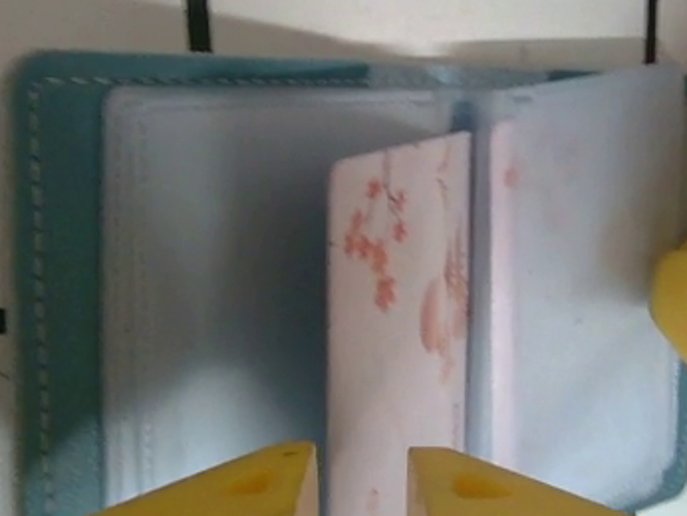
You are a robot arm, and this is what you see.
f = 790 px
Question: Is the separation between the teal cover at (54, 251) and the tool tip below 100 millimeters? (Y/N)
Answer: Y

